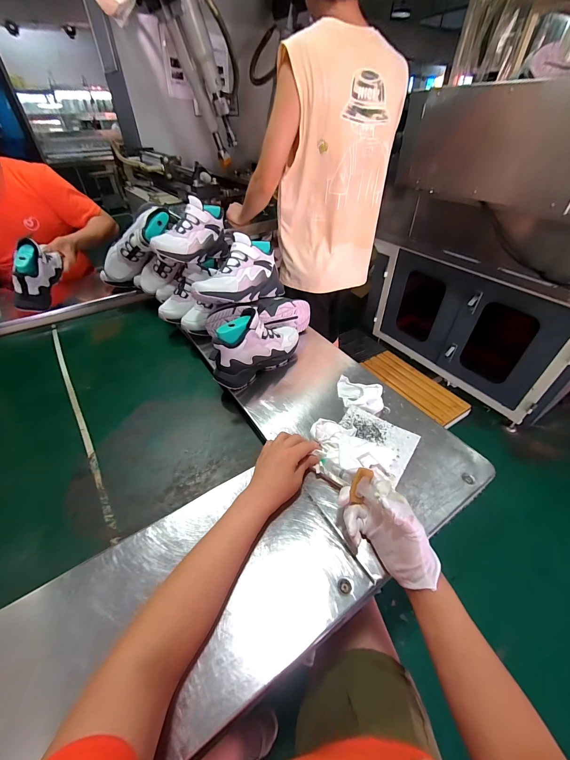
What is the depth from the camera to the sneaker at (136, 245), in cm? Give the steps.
Edges: (157, 205), (111, 284)
True size across the view ~ 27.5 cm
Size in the image = sqrt((157 - 111)**2 + (284 - 205)**2) = 91 px
Focal length ~ 290 px
Distance = focal length * true size / size in the image = 290 * 27.5 / 91 = 87.6 cm
